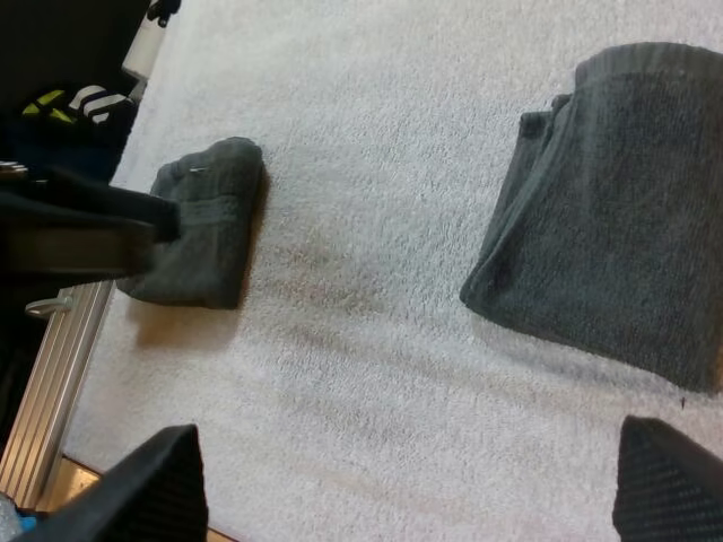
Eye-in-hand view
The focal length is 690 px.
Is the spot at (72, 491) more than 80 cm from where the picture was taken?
No
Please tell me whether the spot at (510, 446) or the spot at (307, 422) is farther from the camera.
spot at (307, 422)
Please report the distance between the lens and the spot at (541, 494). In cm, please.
38
